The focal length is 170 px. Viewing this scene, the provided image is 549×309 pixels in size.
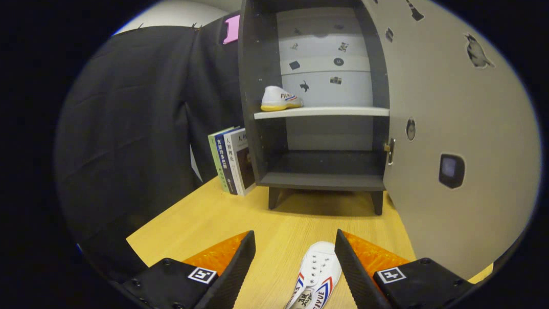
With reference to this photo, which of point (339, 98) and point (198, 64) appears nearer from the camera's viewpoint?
point (339, 98)

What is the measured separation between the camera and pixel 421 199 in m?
0.16

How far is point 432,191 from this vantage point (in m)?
0.14

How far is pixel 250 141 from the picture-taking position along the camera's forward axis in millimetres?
424

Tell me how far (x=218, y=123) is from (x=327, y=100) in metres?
0.62

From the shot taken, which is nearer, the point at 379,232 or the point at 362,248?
the point at 362,248

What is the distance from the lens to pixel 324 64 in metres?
0.53

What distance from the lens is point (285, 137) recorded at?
657 millimetres

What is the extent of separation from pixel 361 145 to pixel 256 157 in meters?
0.41

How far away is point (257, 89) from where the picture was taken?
0.43 m

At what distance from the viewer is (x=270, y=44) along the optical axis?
1.615 ft

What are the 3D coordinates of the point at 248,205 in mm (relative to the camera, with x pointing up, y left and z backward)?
(-193, 89, -536)

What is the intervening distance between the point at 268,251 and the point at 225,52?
1104mm

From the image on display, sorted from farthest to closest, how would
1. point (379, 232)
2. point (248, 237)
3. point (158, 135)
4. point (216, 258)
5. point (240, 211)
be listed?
point (158, 135) → point (240, 211) → point (379, 232) → point (248, 237) → point (216, 258)

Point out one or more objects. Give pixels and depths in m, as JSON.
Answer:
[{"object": "dark shoe cabinet", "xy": [320, 180], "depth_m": 0.412}, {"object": "table", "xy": [213, 224], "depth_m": 0.462}]

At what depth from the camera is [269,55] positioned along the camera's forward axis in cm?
48.5

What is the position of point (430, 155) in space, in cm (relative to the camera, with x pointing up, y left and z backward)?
(0.4, -20.3, -15.1)

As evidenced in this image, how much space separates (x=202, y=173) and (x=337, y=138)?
909mm
